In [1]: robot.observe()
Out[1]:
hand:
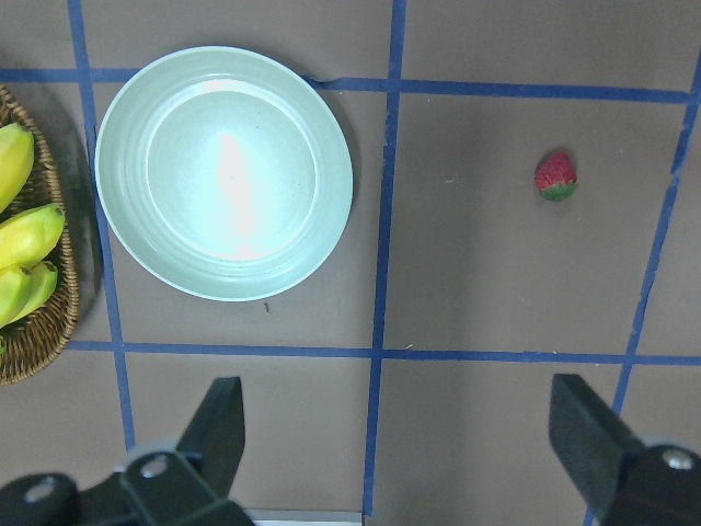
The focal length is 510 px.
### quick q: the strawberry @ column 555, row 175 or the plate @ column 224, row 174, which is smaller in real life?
The strawberry

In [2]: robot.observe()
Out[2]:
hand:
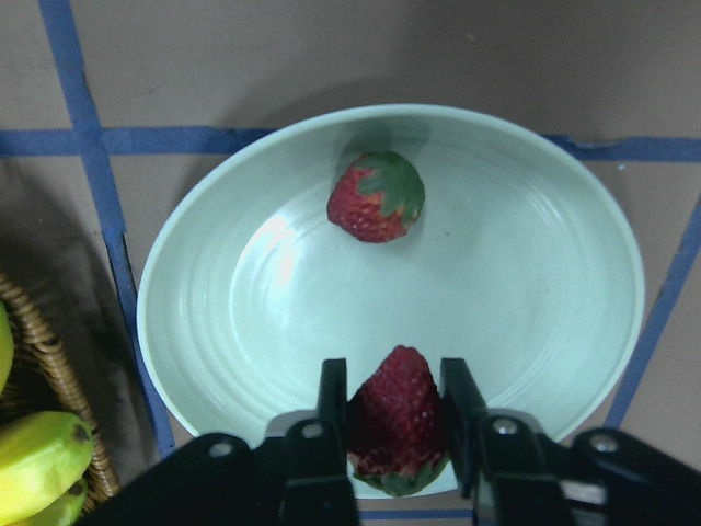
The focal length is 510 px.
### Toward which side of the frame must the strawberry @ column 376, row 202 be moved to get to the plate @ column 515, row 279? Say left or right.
Right

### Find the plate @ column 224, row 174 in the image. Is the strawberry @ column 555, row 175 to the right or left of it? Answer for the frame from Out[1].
Right

